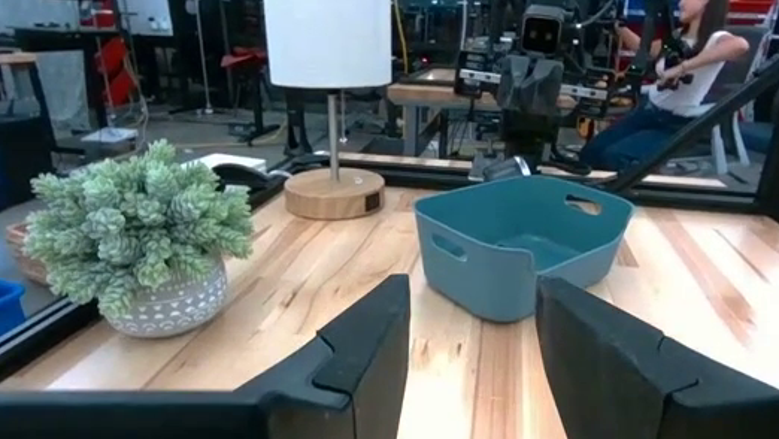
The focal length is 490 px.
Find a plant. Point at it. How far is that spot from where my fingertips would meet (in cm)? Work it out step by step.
Where the fingertips would meet: pixel (473, 298), depth ≈ 11.0 cm
Plant: pixel (136, 224), depth ≈ 32.6 cm
Ahead = object depth − fingertip depth = 32.6 − 11.0 = 21.6 cm
Right of the fingertips ≈ -20.9 cm
Down from the fingertips ≈ -1.1 cm
Total distance = √(ahead² + right² + down²) = √(21.6² + (-20.9)² + (-1.1)²) = 30.1 cm
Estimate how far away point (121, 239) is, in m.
0.312
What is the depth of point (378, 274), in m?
0.453
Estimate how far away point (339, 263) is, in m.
0.469
